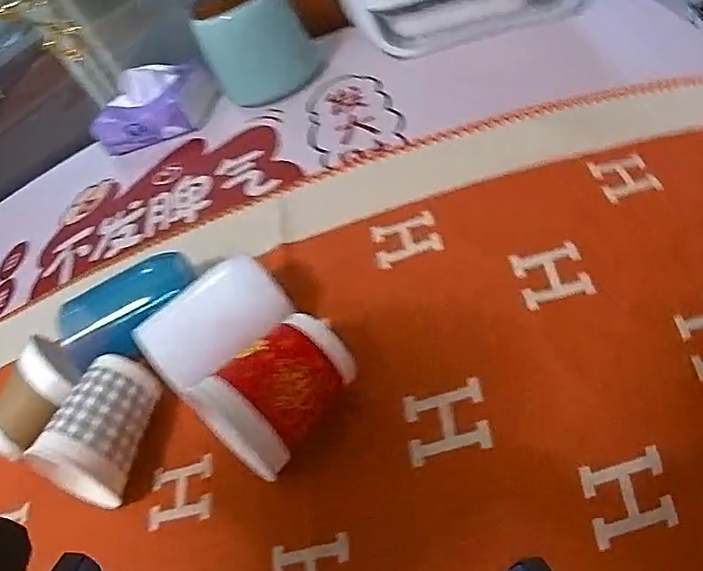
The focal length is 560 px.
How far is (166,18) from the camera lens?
71.0 centimetres

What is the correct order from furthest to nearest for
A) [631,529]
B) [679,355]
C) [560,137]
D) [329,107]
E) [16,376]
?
[329,107], [560,137], [16,376], [679,355], [631,529]

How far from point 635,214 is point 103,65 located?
28.27 inches

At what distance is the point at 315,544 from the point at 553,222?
0.268 meters

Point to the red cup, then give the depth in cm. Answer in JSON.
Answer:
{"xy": [276, 388], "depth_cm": 29.5}

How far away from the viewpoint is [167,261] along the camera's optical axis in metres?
0.404

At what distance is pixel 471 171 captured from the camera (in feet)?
1.448

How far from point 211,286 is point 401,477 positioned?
0.171m

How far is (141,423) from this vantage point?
35.2cm

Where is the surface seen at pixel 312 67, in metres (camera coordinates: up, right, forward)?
(0.258, -0.040, 0.624)

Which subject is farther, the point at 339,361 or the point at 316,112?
the point at 316,112

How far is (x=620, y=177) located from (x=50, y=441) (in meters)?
0.442

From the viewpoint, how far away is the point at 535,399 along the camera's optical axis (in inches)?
11.96

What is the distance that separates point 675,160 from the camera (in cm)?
38.8

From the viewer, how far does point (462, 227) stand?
405 mm

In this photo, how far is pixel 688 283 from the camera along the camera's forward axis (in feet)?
1.048

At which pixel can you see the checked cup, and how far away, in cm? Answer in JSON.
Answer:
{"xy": [100, 432], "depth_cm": 32.2}

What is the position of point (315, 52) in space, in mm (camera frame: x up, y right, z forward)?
(282, -37, 633)

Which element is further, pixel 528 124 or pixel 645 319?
pixel 528 124
